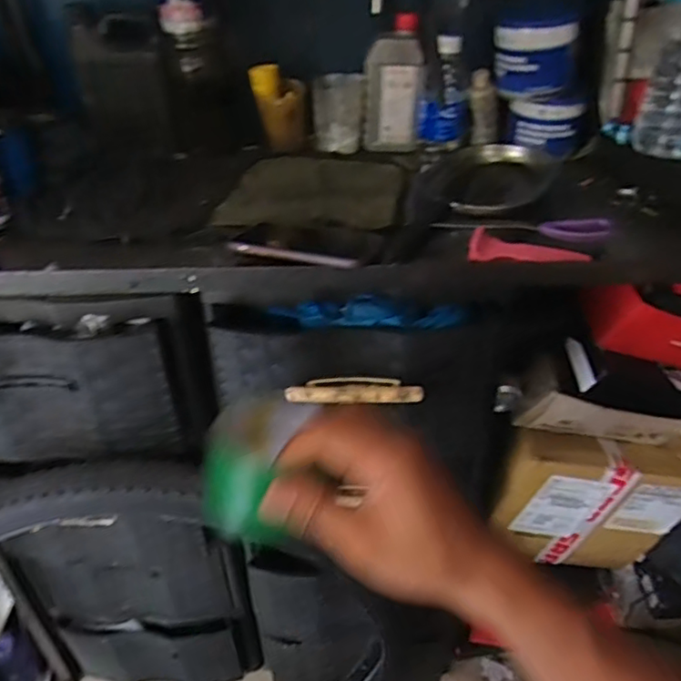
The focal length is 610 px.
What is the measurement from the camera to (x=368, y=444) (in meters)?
0.340

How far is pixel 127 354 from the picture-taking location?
25.31 inches

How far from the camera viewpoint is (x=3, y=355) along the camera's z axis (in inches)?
25.44

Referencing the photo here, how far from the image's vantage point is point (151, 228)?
68.5 centimetres

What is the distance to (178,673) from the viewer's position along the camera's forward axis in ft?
3.522

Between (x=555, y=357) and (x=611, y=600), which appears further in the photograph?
(x=611, y=600)

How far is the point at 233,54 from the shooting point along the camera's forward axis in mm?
820

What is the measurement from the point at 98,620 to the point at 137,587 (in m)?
0.108

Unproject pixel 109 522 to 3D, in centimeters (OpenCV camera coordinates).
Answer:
(-29.3, 23.0, 76.9)

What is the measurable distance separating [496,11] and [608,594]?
38.36 inches

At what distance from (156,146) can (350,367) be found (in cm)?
45.0

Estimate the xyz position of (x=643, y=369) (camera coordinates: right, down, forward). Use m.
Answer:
(0.404, 0.038, 0.809)

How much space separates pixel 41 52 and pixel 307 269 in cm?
55.6

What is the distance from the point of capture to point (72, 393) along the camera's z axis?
67.3 centimetres

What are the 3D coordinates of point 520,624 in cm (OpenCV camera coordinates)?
(10.1, 16.0, 34.2)

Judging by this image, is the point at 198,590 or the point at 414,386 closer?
the point at 414,386

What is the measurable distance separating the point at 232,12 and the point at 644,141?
1.789 feet

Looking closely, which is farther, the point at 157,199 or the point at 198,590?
the point at 198,590

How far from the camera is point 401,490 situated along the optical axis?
335 millimetres

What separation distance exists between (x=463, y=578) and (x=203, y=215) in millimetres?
535

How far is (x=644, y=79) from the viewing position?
2.503 feet

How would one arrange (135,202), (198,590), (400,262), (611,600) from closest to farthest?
(400,262)
(135,202)
(198,590)
(611,600)

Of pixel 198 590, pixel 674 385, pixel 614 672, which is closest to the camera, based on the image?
pixel 614 672
